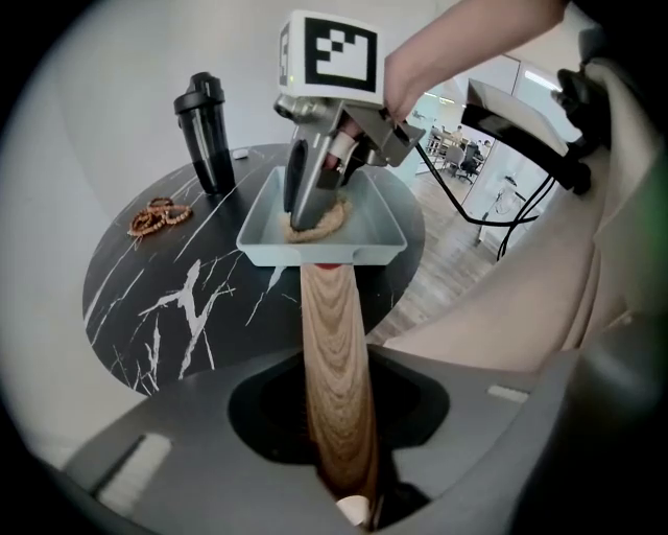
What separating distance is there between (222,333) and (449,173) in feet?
14.63

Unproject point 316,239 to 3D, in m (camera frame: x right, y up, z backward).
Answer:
(-0.021, 0.032, -0.188)

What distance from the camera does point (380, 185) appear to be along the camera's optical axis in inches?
12.72

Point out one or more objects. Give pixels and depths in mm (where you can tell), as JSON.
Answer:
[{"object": "pan", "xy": [371, 239], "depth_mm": 198}, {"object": "black shaker bottle", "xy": [208, 130]}]

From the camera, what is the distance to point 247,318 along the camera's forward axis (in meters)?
0.13

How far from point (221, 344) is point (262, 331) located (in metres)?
0.04

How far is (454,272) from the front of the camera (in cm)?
110.4

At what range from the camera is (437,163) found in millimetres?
2832

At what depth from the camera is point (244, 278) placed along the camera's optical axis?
152 millimetres

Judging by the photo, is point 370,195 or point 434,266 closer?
point 370,195

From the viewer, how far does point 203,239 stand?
0.589 feet

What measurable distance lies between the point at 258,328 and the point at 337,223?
144 millimetres

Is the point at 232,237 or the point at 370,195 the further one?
the point at 370,195

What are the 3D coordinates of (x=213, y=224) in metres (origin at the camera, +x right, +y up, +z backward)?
(-0.183, 0.063, -0.201)

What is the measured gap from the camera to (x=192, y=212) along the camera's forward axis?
218mm

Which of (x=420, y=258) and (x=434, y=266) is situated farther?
(x=434, y=266)

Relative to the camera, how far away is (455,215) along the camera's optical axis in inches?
67.40

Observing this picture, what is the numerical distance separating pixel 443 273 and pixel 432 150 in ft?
11.87
